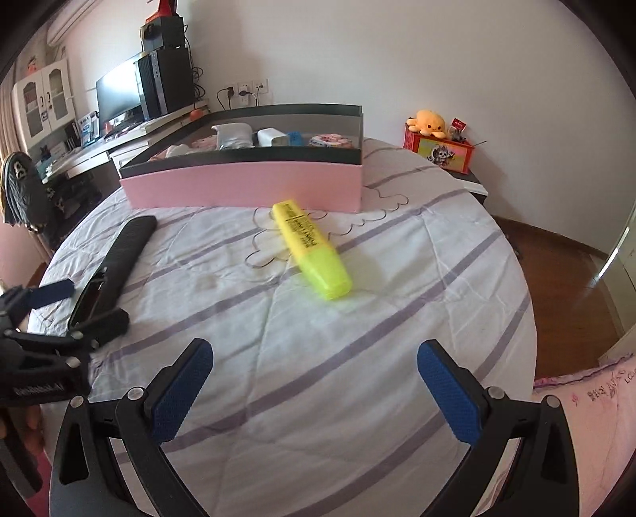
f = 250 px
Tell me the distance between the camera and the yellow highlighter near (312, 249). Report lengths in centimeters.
Roughly 15.8 cm from the viewpoint.
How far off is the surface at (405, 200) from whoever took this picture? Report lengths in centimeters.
It's about 22.2 cm away.
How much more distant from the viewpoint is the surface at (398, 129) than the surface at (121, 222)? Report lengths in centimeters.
Roughly 87.0 cm farther from the camera.
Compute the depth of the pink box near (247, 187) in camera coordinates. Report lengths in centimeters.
20.7 cm from the camera.
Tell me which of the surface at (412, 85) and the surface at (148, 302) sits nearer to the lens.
The surface at (148, 302) is closer.
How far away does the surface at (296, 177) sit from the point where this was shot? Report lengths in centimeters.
Roughly 19.3 cm.
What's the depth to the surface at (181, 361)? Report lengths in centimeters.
8.4 cm, roughly.
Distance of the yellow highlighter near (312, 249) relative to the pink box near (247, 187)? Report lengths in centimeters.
I get 9.9 cm.
